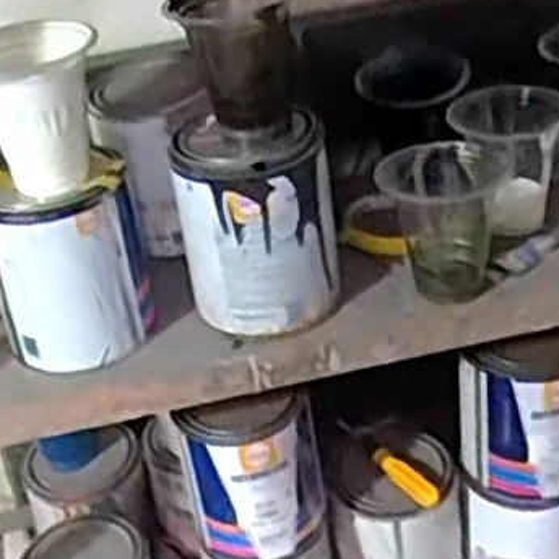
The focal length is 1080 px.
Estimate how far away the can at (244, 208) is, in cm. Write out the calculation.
Endpoints: (293, 108), (293, 331)
True size: about 15.7 cm
Size in pixels = 331 - 108 = 223 px
Distance = focal length * true size / size in pixels = 1080 * 15.7 / 223 = 76.0 cm
